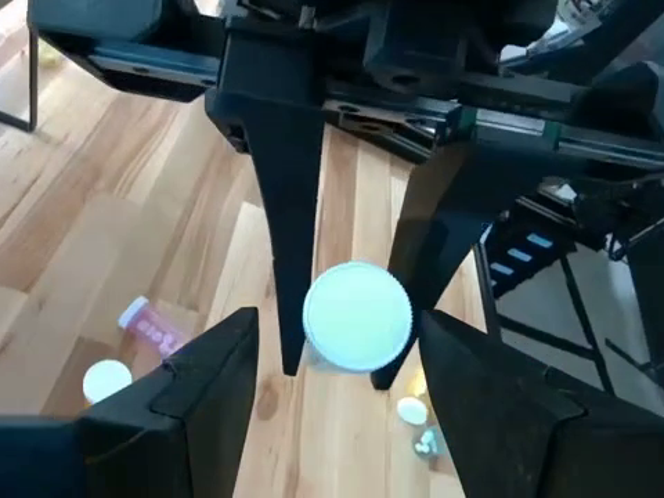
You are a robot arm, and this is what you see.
Question: Sideways adjustment for the white cap at (108, 375) (millimeters)?
Answer: 129 millimeters left.

Question: can u tell if the pink bottle is left or right of gripper
Answer: Left.

Question: Does the robot need to move its hand up or down, as its camera sees things, to point at the white cap at (108, 375)?
Answer: Down.

Question: how far do I still have to push forward to be even with the white cap at (108, 375)
[millimeters]
Answer: 128 millimeters.

